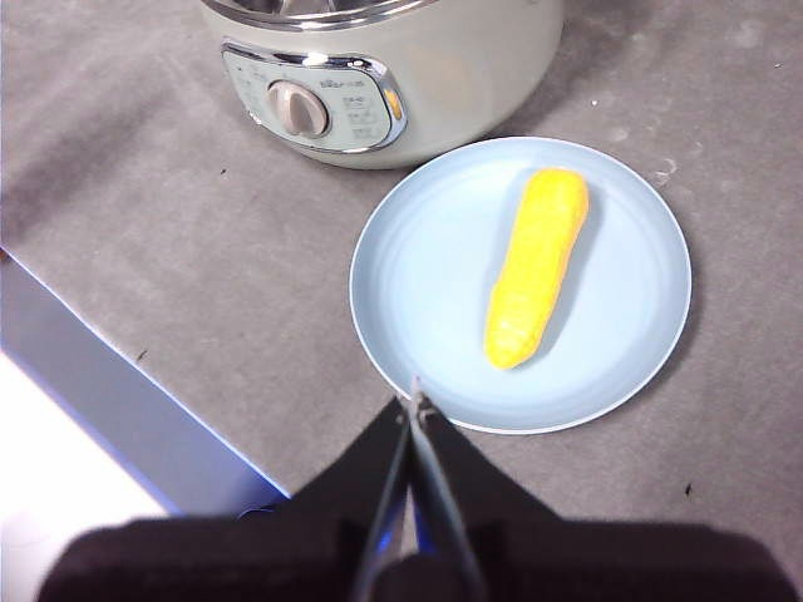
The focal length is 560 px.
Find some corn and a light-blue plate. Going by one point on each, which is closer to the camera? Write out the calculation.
Corn: at (553, 207), depth: about 33.9 cm
Light-blue plate: at (430, 250), depth: about 37.7 cm
Compare the depths: 33.9 < 37.7
Closer: corn
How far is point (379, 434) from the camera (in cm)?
10.6
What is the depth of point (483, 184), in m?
0.387
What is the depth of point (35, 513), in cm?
36.9
